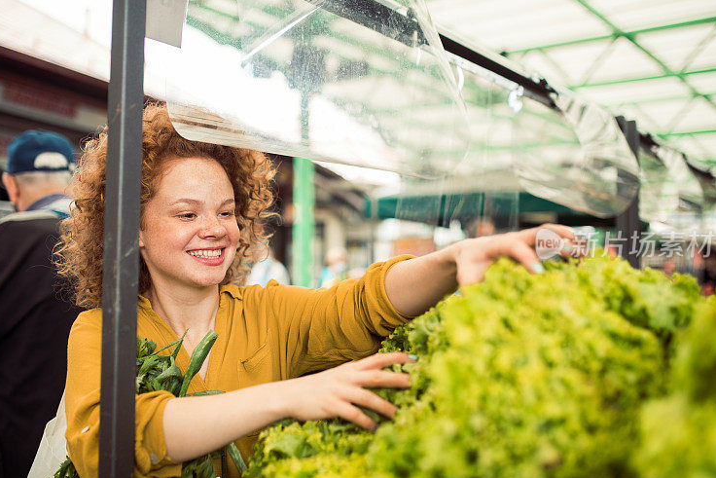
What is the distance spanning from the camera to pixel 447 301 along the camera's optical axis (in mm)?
1386

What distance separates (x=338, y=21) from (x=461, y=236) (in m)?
2.01

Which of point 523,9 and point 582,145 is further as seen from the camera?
point 523,9

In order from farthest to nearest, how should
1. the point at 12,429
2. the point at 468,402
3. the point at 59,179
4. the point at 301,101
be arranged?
the point at 59,179 → the point at 12,429 → the point at 301,101 → the point at 468,402

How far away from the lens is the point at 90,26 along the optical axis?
1981 millimetres

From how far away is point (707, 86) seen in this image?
33.1 feet

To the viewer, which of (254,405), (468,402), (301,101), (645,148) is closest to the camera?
(468,402)

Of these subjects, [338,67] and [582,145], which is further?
[582,145]

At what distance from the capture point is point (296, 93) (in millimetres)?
1521

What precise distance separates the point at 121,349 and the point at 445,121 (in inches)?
48.9

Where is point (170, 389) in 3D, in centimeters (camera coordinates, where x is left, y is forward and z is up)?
(49, 140, -40)

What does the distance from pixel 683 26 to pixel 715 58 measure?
77.1 inches

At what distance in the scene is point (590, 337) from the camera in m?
0.78

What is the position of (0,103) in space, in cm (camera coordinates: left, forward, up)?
(379, 565, 144)

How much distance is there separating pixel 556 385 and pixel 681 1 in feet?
27.0

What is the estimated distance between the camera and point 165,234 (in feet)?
5.40

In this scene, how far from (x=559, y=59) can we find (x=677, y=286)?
9.18m

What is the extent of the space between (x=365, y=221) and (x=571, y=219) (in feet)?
33.5

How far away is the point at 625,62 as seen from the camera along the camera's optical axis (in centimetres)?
911

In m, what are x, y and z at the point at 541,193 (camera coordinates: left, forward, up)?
(-1.15, 3.31, 0.29)

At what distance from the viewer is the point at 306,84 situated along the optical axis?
5.05 ft

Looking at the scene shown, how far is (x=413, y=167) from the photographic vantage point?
5.97 ft

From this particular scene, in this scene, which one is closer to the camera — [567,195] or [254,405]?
[254,405]
